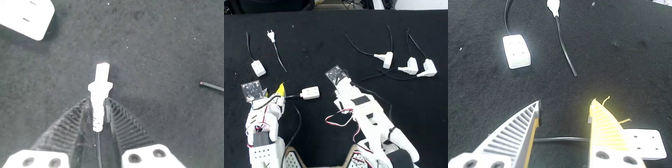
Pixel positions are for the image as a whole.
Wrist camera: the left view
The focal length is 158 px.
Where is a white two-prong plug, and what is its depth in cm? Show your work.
Pixel: (101, 82)
Edges: (93, 116), (105, 62)
Span in the image = sqrt((105 - 93)^2 + (116 - 62)^2) = 55 px
Actual span ≈ 4.3 cm
Depth = focal length * actual span / span in the image = 158 * 4.3 / 55 = 12.4 cm
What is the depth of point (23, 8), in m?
0.102
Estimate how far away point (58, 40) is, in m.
0.125
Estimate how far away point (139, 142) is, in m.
0.084
